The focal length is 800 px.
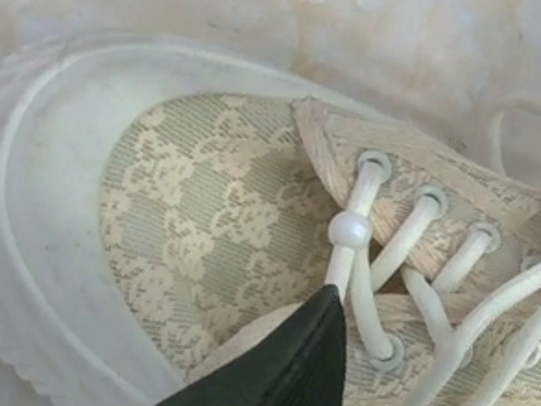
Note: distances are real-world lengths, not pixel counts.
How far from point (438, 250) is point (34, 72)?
96 mm

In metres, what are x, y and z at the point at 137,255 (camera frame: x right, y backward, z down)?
(-0.026, -0.177, 0.011)

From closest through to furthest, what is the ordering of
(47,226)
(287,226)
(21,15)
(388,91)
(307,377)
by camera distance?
(307,377)
(47,226)
(287,226)
(21,15)
(388,91)

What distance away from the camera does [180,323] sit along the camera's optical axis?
0.18 metres

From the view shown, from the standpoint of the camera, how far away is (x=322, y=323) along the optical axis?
0.12 m

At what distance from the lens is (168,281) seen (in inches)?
7.05

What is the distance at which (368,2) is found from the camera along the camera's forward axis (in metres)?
0.26

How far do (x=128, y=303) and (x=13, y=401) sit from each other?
5.8 cm

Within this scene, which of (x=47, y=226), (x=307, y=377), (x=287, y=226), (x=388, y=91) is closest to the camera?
(x=307, y=377)

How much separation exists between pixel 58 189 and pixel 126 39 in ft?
0.12

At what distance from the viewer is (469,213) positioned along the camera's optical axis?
195 millimetres

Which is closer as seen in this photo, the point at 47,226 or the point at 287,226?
the point at 47,226

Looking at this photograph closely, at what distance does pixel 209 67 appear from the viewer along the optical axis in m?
0.19

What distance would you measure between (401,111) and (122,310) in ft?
0.38

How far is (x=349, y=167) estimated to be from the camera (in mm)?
192

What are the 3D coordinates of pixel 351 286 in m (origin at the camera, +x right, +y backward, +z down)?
(0.019, -0.184, 0.019)

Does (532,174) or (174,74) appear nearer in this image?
(174,74)

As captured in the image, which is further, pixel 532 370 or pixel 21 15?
pixel 21 15

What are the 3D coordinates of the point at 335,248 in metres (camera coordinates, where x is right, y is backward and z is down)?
(0.015, -0.184, 0.010)

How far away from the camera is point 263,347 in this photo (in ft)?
0.36

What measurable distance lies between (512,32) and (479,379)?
13.8 cm

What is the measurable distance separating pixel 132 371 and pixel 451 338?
6.9cm

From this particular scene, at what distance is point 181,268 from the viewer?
0.18 meters
